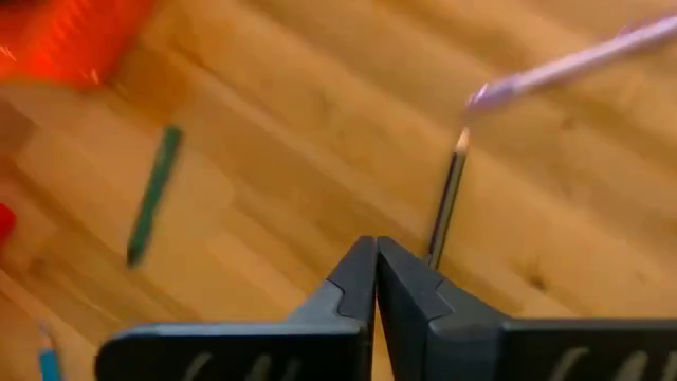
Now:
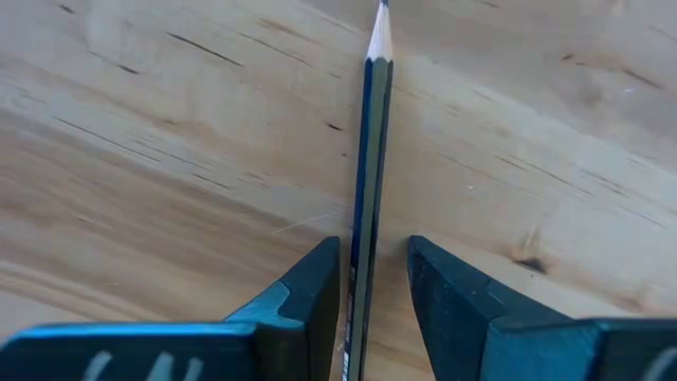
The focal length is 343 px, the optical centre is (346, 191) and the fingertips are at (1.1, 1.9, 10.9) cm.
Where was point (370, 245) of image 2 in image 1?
[441, 250]
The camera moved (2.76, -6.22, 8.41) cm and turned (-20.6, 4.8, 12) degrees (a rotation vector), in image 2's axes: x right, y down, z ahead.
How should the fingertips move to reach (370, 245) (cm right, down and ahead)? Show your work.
In image 1: (441, 250)
Lens distortion: small
Without the rotation = (441, 250) rotated by (20.6, -4.8, -12) degrees = (409, 108)
Parallax in y = 108 - 245 = -137 px
Pixels from centre = 108 - 191 = -83 px
Depth = (focal length · move down - pixels from centre · move ahead) / parallax = (343 · (-6.22) - (-83) · 8.41) / (-137) = (-2133.46 - (-698.03)) / (-137) = -1435.43 / (-137) = 10.5 cm
Right of the camera = (x - centre x) · depth / focal length = (370 - 346) · 10.5 / 343 = 0.7 cm
Down from the camera = (y - centre y) · depth / focal length = (245 - 191) · 10.5 / 343 = 1.7 cm
Offset = (right, down, depth) - fingertips = (0.7, 1.7, 10.5) - (1.1, 1.9, 10.9) = (-0.4, -0.2, -0.4) cm
Between the fingers? yes
